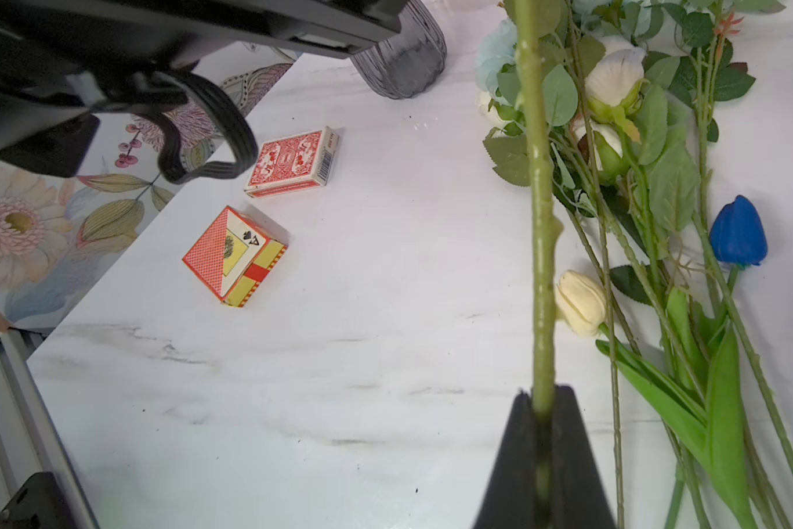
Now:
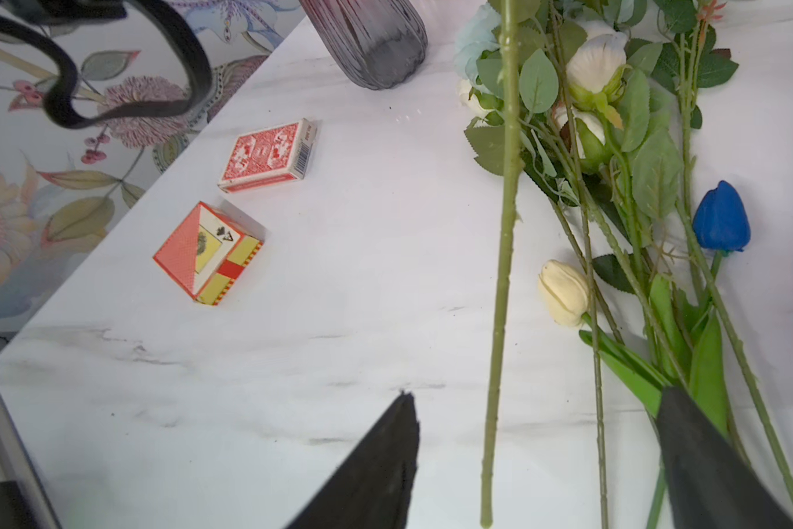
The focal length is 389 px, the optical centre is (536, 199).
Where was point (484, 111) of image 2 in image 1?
[502, 122]
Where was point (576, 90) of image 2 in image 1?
[594, 104]
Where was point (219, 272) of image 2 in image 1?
[245, 274]
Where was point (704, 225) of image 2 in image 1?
[721, 239]
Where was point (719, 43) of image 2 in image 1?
[735, 57]
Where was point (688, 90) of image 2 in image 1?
[705, 103]
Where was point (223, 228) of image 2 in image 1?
[249, 232]
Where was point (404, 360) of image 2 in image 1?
[423, 365]
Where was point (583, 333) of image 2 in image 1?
[600, 342]
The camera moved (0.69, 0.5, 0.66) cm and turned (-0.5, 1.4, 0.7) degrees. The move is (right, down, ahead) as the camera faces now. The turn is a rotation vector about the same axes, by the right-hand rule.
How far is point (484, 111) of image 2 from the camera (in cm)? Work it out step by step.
Match in image 1: (502, 122)
Lens distortion: small
Corrected for the turn = (502, 122) rotated by (0.5, -1.4, -0.7) degrees = (491, 119)
Shift in y = 119 - 111 = 8 px, too small to triangulate
Depth ≈ 35.8 cm
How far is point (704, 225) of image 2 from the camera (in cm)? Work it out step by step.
Match in image 1: (721, 239)
Lens distortion: small
Corrected for the turn = (721, 239) rotated by (0.5, -1.4, -0.7) degrees = (710, 233)
Shift in y = 233 - 225 = 8 px, too small to triangulate
Depth ≈ 25.9 cm
